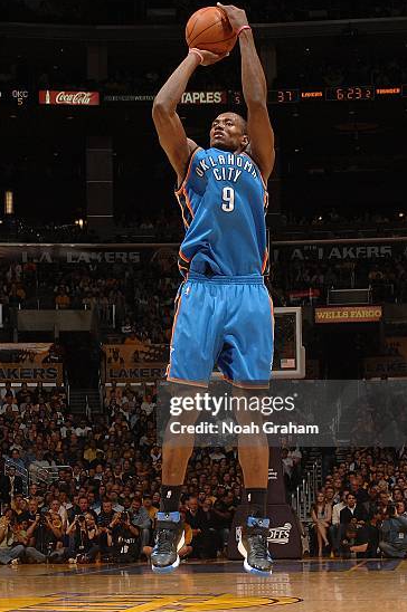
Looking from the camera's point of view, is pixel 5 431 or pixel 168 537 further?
pixel 5 431

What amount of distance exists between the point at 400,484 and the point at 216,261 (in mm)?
11401

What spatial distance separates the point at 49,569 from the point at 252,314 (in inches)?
378

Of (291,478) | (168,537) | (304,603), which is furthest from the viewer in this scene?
(291,478)

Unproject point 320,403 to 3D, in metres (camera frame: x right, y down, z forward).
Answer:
(2.40, 2.01, 21.64)

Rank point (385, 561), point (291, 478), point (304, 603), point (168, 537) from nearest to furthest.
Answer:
point (168, 537)
point (304, 603)
point (385, 561)
point (291, 478)

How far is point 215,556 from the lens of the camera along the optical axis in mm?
15562

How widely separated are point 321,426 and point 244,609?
14.1m

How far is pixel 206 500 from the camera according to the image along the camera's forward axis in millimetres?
15824

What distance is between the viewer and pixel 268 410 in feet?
55.6

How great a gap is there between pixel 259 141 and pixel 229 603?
3.75m

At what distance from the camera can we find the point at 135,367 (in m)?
23.1

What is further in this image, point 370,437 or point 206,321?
point 370,437

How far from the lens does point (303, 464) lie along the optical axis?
18930 millimetres

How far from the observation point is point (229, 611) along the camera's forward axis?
705 cm

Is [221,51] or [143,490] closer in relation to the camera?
[221,51]

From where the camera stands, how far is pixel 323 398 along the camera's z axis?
21733 millimetres

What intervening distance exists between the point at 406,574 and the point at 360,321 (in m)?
14.4

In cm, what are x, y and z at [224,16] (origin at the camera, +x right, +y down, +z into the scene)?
(11, -157, 570)

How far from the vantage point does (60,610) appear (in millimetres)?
7195

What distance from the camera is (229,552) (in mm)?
15162

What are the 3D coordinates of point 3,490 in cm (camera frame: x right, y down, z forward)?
(-327, 303, 1730)

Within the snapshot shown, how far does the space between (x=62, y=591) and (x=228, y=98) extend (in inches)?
852
